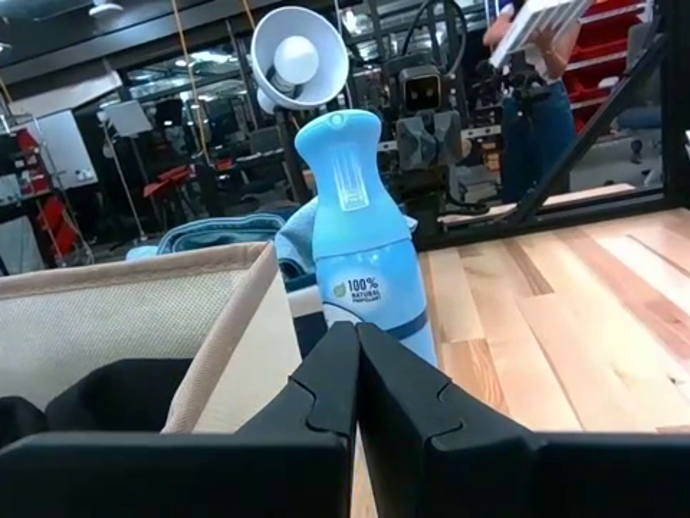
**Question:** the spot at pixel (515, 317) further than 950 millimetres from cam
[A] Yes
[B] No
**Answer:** [B] No

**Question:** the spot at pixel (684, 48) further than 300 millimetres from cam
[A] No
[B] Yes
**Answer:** [B] Yes

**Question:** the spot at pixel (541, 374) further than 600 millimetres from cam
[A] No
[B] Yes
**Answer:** [A] No

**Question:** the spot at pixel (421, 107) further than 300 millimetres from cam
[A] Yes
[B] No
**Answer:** [A] Yes

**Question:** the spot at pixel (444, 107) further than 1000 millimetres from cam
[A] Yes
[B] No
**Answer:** [B] No

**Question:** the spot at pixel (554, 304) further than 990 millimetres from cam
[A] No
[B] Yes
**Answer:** [A] No

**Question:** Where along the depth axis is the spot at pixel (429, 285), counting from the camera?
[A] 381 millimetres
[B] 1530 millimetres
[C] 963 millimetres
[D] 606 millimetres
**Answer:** [D] 606 millimetres

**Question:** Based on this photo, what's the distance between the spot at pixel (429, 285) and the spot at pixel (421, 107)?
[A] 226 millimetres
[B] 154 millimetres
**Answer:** [A] 226 millimetres

